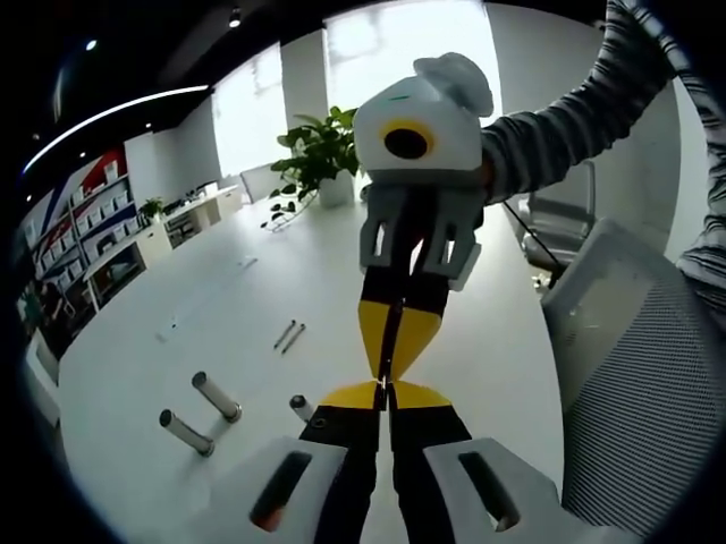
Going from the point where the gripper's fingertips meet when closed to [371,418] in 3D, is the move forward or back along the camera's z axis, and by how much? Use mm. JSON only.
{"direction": "back", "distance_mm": 35}

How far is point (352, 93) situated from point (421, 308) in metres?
2.862

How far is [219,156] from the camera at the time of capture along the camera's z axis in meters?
3.216

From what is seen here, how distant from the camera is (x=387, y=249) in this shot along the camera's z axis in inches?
5.85

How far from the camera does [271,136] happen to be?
2.783 metres

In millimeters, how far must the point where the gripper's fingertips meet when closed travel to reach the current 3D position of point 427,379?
126

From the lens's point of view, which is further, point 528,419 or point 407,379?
point 407,379

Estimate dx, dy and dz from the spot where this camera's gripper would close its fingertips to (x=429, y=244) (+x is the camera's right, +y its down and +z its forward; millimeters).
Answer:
(27, -78, 27)

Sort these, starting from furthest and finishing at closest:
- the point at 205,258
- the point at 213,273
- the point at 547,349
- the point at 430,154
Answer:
the point at 205,258
the point at 213,273
the point at 547,349
the point at 430,154

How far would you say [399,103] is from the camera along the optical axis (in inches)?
3.79

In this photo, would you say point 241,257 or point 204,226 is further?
point 204,226

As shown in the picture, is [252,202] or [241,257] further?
[252,202]

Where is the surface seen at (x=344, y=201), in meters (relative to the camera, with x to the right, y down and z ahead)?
(-0.125, -0.271, 0.819)

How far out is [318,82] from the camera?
1951 mm

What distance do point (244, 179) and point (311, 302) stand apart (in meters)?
1.480

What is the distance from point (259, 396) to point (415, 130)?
276 mm

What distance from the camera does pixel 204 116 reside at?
2838 mm

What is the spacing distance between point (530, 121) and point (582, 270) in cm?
19.3

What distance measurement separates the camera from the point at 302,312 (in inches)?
13.23

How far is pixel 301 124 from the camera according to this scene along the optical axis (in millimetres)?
2273

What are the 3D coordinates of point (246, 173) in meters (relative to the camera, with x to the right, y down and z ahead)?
(-0.924, -0.720, 1.375)

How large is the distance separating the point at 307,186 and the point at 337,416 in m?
0.747

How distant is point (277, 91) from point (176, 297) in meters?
3.432

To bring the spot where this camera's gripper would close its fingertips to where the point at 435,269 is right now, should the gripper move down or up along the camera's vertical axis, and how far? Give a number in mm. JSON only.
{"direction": "up", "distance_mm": 63}

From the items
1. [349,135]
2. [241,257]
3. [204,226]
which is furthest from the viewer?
[204,226]

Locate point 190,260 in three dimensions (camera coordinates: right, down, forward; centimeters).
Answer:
(-60.2, -5.4, 58.7)

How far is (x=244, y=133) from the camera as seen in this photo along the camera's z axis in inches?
112.46
